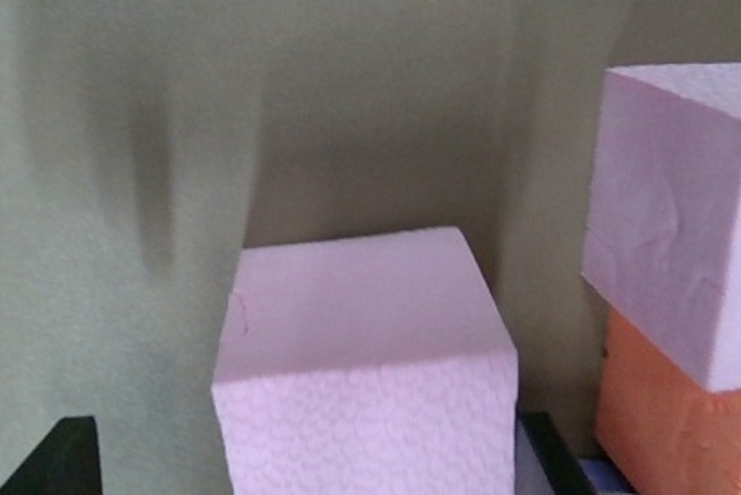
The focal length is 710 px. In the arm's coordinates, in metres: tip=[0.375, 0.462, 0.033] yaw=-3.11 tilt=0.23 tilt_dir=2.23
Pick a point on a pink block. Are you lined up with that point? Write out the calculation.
Pink block: at (369, 411)
Going straight down, the gripper lands at: (308, 424)
Offset right in the picture ≈ 0.011 m
Offset up in the picture ≈ 0.019 m
Picture right, in the arm's axes = (cos(yaw), sin(yaw)) = (cos(-3.11), sin(-3.11)) = (-1.000, -0.032)
Picture up, in the arm's axes = (-sin(yaw), cos(yaw)) = (0.032, -1.000)
Move = offset right · picture right + offset up · picture up = 0.011 · (-1.000, -0.032) + 0.019 · (0.032, -1.000) = (-0.010, -0.019) m
Goal = tip + move = (0.375, 0.462) + (-0.010, -0.019) = (0.365, 0.443) m
Length of the move = √((-0.010)² + (-0.019)²) = 0.021 m
Lined up (within 0.02 m)? 0.021 ≥ 0.02, so no
